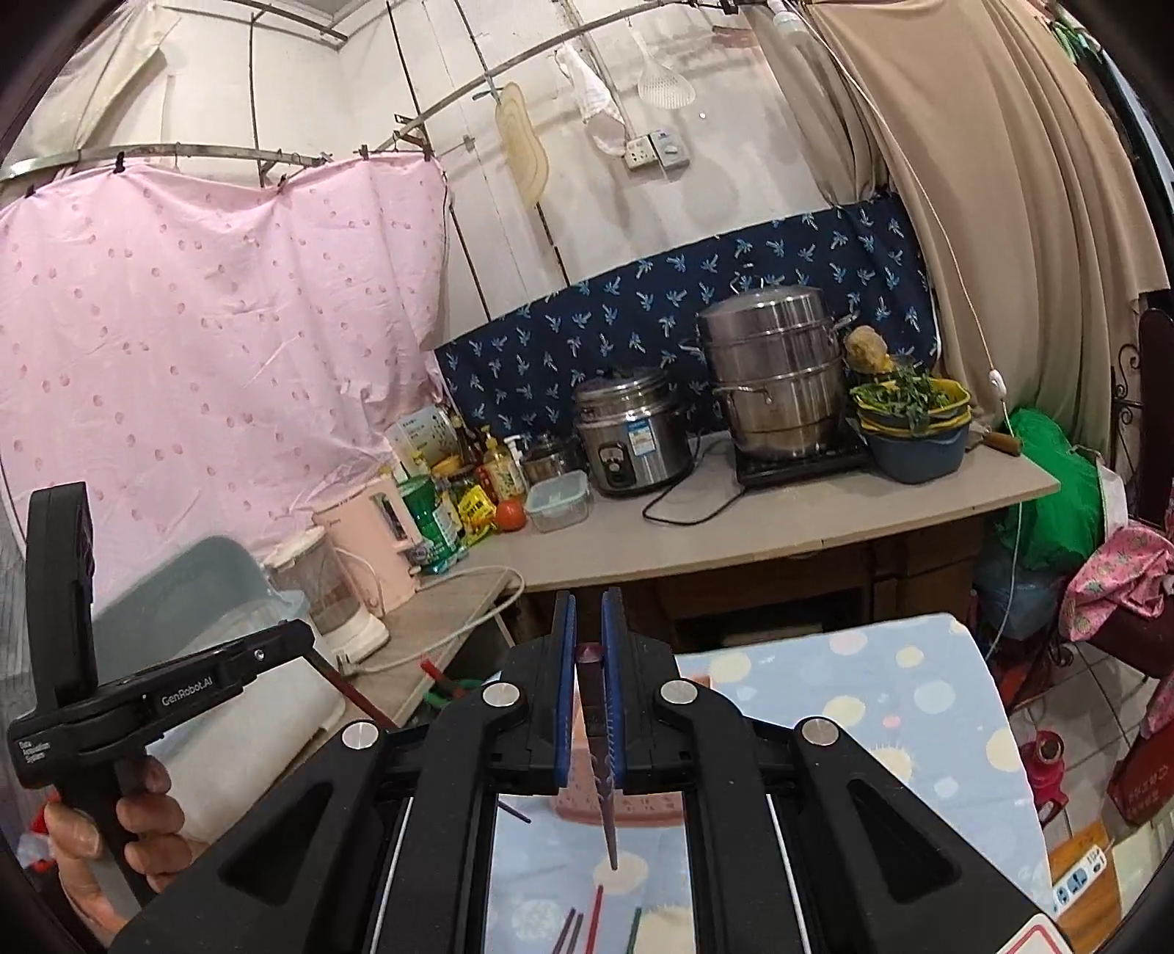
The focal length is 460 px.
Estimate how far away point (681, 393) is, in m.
1.225
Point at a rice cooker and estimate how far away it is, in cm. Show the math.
Pixel: (629, 415)
Opposite edges: (583, 446), (684, 413)
Size in pixels = sqrt((684 - 583)^2 + (446 - 413)^2) = 106 px
Real size: about 24.7 cm
Depth = focal length * real size / size in pixels = 460 * 24.7 / 106 = 107.2 cm
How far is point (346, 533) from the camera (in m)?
0.769
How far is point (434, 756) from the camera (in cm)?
6.0
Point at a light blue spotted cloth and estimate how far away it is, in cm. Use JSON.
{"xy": [910, 687], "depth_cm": 36.6}
